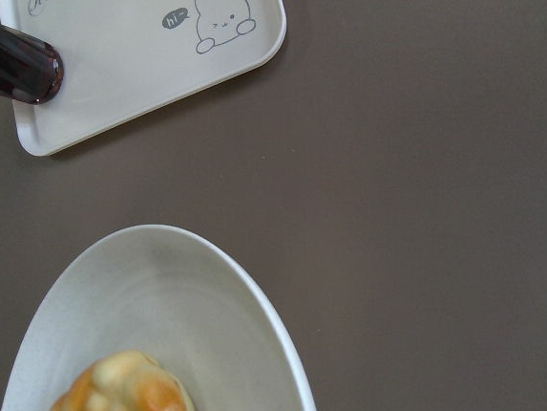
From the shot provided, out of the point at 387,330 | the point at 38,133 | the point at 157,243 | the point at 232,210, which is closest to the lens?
the point at 157,243

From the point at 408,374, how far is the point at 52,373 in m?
0.23

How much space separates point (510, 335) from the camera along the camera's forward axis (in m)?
0.29

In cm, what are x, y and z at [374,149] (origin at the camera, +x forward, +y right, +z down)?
(33.2, 7.6, -4.2)

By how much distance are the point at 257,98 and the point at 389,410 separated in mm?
263

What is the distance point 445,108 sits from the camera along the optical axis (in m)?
0.32

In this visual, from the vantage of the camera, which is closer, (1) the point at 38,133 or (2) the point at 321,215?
(2) the point at 321,215

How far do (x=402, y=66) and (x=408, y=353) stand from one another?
8.26 inches

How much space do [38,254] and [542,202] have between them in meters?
0.46

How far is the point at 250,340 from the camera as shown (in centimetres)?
16.5

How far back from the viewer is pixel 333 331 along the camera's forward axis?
337 millimetres

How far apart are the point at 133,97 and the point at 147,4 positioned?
0.293 ft

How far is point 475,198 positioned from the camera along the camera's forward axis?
30.4cm

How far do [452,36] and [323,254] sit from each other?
0.18m

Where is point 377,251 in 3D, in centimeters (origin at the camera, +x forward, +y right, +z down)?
(32.8, 7.8, 3.5)

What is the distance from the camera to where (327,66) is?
350 millimetres

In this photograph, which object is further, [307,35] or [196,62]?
[196,62]

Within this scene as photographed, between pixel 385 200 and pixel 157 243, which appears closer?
pixel 157 243

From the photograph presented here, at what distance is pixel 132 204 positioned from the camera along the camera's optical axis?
415 mm

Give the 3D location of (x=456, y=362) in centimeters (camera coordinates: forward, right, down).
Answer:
(30.3, 12.7, 10.9)

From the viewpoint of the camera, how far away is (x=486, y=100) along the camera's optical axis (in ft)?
1.00

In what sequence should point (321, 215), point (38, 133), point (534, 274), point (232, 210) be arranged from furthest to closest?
point (38, 133) > point (232, 210) > point (321, 215) > point (534, 274)

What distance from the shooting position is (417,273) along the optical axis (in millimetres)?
316
